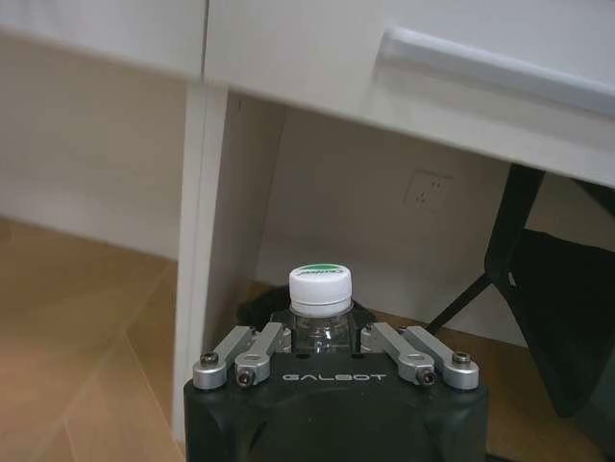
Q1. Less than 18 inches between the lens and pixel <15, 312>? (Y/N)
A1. N.

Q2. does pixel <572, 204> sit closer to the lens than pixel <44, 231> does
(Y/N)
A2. Y.

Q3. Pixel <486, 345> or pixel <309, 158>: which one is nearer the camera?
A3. Pixel <309, 158>.

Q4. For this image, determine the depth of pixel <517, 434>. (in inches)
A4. 32.0 inches.

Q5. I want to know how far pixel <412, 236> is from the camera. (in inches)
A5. 35.1 inches.

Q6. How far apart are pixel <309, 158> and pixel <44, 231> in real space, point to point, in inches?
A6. 30.0 inches.

